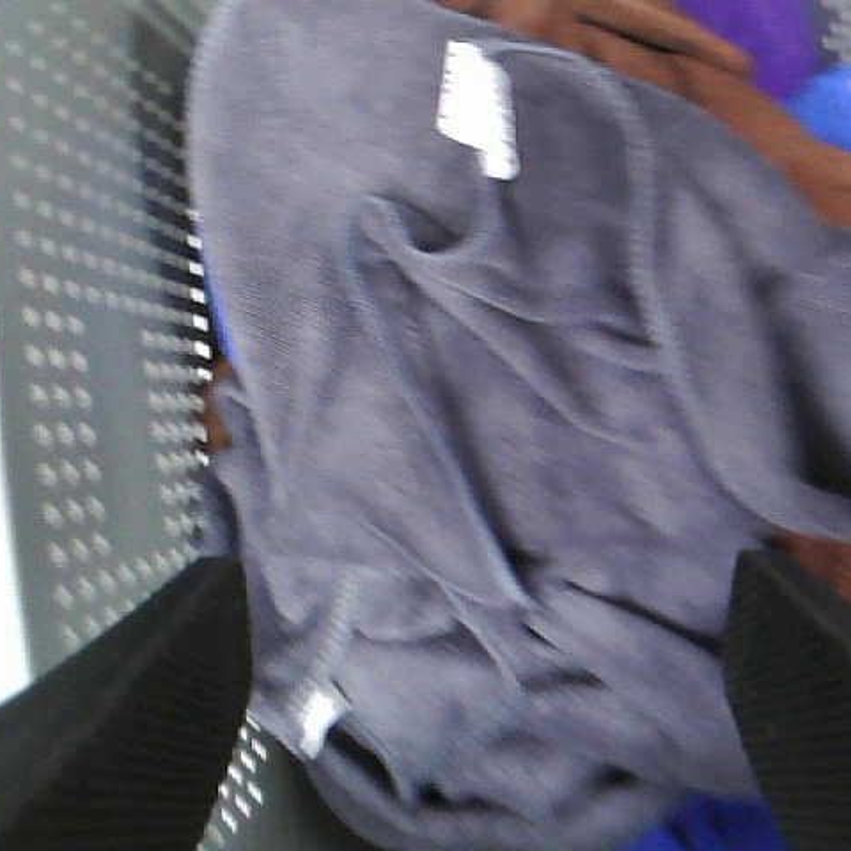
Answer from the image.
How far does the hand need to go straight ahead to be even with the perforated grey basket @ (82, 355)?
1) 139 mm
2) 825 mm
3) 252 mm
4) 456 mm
1)
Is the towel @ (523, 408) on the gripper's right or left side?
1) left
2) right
2)
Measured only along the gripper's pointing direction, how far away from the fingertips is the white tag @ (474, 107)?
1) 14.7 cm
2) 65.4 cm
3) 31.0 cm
1)
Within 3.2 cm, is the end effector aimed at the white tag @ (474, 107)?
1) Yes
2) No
2)
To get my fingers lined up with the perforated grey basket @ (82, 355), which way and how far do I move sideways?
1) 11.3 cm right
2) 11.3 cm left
2)
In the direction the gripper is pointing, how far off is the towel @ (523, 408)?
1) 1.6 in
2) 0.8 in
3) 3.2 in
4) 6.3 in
4)
